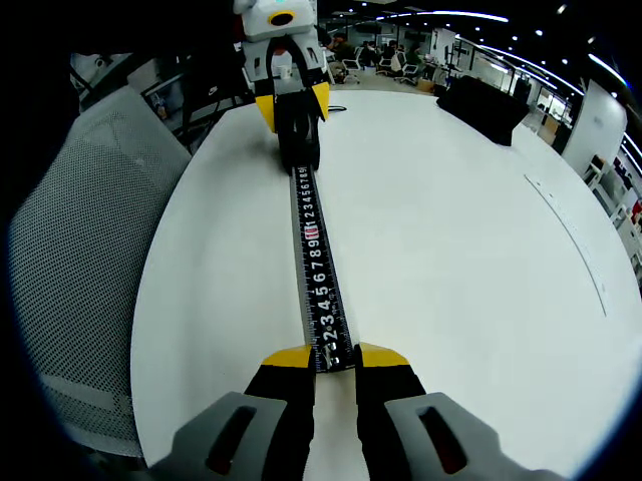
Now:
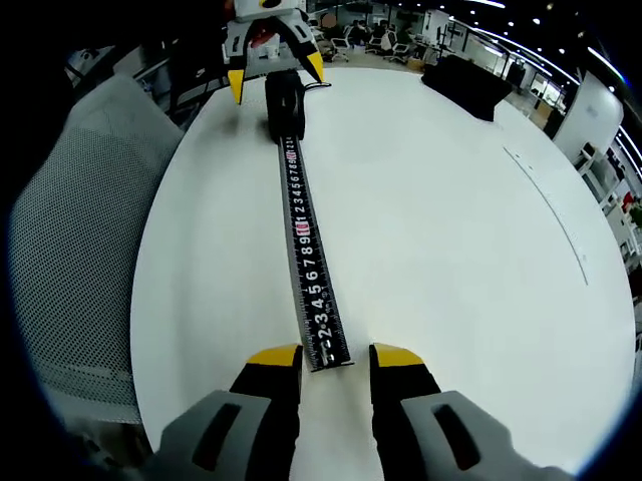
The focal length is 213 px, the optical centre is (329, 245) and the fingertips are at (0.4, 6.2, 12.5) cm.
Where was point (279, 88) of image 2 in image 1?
[290, 112]
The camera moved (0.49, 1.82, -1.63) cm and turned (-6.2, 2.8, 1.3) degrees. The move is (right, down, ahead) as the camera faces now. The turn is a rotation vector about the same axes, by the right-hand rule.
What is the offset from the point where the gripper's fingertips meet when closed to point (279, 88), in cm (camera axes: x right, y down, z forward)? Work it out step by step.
Match in image 1: (290, 112)
Lens distortion: too large to triangulate
Depth by eye ≈ 19.2 cm
Right of the camera ≈ -5.7 cm
Down from the camera ≈ -18.2 cm
Offset = (right, down, depth) − fingertips = (-5.7, -18.2, 19.2) − (0.4, 6.2, 12.5) = (-6.1, -24.4, 6.7) cm
If I closed now, would that point be between the fingertips? no
